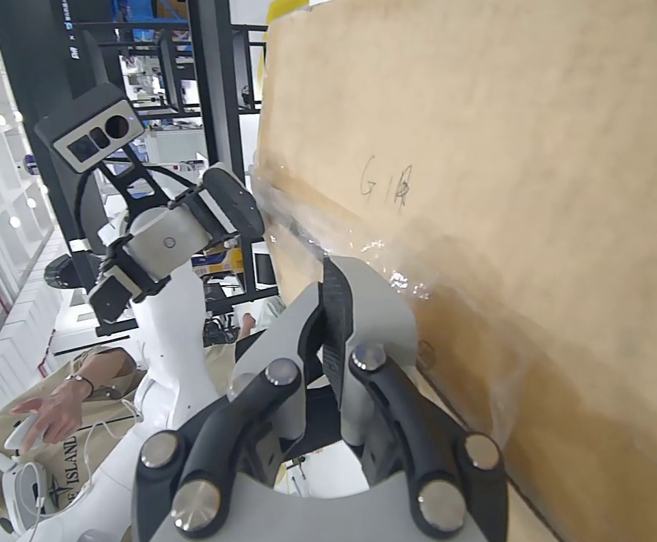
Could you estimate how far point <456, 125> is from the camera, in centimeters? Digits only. 9
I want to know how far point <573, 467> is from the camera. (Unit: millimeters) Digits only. 81
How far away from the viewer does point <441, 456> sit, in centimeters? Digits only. 6
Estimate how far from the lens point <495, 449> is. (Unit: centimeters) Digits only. 7
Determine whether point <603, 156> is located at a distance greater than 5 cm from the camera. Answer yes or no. yes
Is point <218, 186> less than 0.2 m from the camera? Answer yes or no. no
